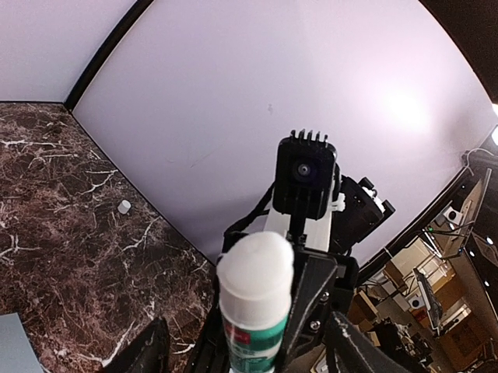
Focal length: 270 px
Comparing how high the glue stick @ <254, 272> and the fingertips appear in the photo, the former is higher.
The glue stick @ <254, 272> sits 3.9 cm from the gripper's fingertips.
